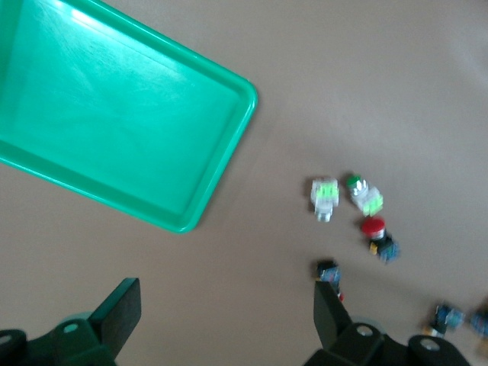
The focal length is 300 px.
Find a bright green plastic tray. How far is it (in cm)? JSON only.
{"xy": [117, 114], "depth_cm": 41.9}
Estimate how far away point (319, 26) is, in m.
0.400
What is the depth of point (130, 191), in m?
0.461
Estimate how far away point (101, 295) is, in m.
0.521
